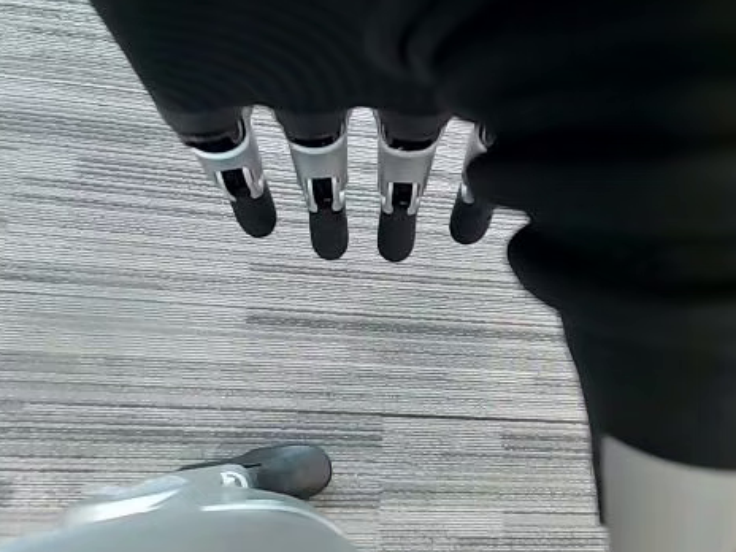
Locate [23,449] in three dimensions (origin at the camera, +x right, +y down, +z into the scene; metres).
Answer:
(-0.355, 0.179, 0.501)

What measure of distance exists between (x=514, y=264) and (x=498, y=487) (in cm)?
56.5

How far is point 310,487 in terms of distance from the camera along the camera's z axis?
1.643ft

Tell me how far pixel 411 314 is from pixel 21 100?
0.491 metres

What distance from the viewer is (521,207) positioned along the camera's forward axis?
0.065 m

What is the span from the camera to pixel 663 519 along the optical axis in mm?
62

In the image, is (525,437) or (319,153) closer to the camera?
(319,153)

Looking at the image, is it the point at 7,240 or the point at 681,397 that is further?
the point at 7,240

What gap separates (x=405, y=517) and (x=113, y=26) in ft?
1.835

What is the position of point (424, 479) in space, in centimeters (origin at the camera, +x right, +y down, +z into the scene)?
(6.4, 23.3, 54.9)

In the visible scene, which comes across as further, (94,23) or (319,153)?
(94,23)

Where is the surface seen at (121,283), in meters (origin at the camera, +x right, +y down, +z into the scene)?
(-0.268, 0.009, 0.543)

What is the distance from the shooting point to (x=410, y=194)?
18.1 cm

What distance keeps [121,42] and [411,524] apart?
561mm

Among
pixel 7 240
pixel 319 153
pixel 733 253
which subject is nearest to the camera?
pixel 733 253

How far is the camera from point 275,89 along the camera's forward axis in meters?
0.092

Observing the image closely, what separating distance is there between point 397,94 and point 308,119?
0.040 meters

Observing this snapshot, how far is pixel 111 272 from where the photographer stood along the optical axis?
1.782ft

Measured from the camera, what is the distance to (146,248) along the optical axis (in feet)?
1.815

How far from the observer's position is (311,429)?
541 mm

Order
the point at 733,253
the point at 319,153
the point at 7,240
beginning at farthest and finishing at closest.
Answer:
the point at 7,240 → the point at 319,153 → the point at 733,253

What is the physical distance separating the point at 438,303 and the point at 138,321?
33.7cm

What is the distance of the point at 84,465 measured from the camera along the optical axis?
50.5 centimetres
